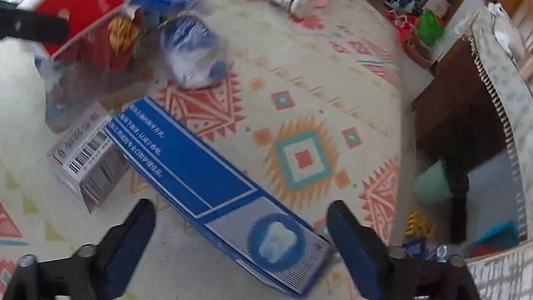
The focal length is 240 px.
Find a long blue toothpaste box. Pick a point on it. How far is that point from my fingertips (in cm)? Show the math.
Where the fingertips would meet: pixel (242, 201), depth ≈ 12.9 cm
Long blue toothpaste box: pixel (214, 187), depth ≈ 10.1 cm
Forward = object depth - fingertip depth = 10.1 - 12.9 = -2.8 cm
Right of the fingertips ≈ -1.2 cm
Down from the fingertips ≈ -1.5 cm
Distance = √(forward² + right² + down²) = √((-2.8)² + (-1.2)² + (-1.5)²) = 3.4 cm
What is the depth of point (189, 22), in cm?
18.2
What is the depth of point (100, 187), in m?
0.12
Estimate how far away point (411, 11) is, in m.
2.43
